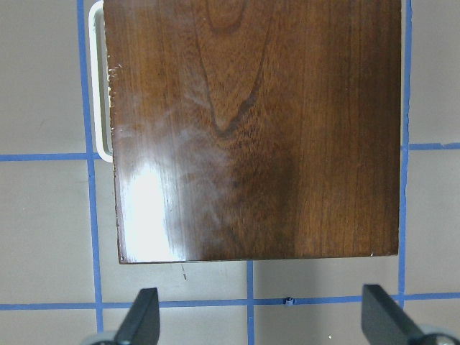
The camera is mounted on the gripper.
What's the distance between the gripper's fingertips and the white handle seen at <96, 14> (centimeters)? 36.2 centimetres
